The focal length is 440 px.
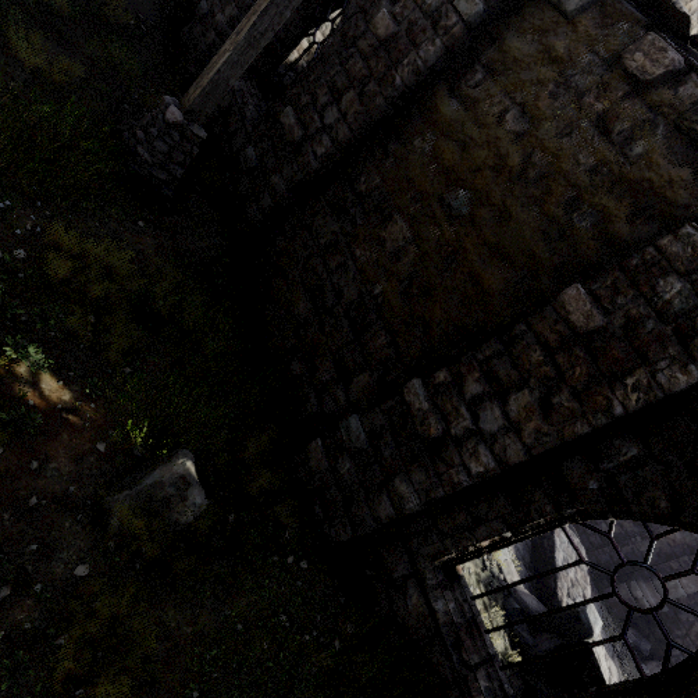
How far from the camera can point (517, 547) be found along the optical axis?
10905 mm

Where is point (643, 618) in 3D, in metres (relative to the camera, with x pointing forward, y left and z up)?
(14.72, -10.11, -9.26)

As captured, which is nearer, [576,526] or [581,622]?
[581,622]

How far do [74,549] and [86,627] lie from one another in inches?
27.2

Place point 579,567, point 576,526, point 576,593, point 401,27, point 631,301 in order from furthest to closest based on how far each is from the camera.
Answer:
point 576,526 → point 579,567 → point 576,593 → point 401,27 → point 631,301

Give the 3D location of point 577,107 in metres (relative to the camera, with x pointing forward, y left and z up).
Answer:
(5.28, -2.68, 2.81)

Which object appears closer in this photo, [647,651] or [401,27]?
[401,27]

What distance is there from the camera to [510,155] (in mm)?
5609

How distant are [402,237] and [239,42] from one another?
324 centimetres

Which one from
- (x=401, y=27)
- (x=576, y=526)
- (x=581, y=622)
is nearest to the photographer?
(x=401, y=27)

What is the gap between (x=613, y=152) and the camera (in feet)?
16.2

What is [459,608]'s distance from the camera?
4.99 m

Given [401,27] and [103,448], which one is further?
[401,27]

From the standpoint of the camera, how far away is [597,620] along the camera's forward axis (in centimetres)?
838

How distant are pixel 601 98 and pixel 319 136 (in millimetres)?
3938

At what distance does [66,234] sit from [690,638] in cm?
1996

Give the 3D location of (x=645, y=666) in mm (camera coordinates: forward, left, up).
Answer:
(13262, -9241, -9892)

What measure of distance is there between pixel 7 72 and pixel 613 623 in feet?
65.0

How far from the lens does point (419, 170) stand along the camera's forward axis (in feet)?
20.8

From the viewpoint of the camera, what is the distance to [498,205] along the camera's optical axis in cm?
556

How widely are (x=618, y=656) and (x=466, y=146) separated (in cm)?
1498

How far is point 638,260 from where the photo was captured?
4.28 meters

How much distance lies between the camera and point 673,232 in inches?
164
